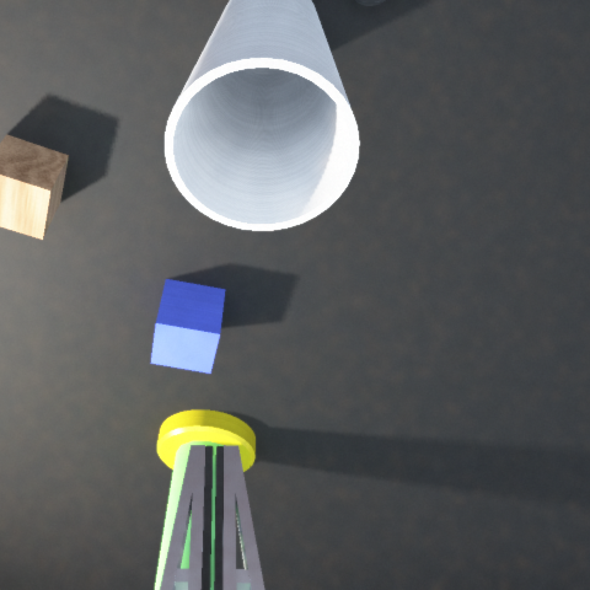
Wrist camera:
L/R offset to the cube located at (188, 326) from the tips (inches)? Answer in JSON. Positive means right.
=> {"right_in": -0.8}
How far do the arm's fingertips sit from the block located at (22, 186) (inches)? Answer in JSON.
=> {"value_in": 9.3}
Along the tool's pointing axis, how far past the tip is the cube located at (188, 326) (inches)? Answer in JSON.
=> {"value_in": 7.4}
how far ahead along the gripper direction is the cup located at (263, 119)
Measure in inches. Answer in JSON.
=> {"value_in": 7.2}
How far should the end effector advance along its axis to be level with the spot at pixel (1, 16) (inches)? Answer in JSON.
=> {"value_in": 9.3}
